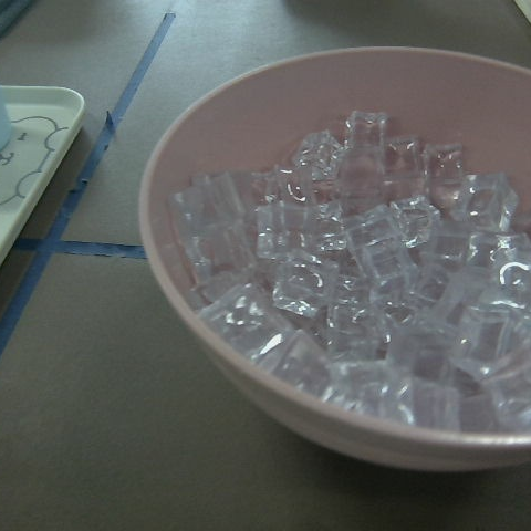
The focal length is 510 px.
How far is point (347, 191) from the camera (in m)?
0.246
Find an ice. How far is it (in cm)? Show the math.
Pixel: (487, 201)
Endpoints: (476, 228), (496, 174)
Apparent size = √((496 - 476)² + (228 - 174)²) = 58 px
Actual size ≈ 2.8 cm
Depth = focal length × actual size / apparent size = 510 × 2.8 / 58 = 24.6 cm
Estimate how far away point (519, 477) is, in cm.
21.0
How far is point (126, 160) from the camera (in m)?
0.356
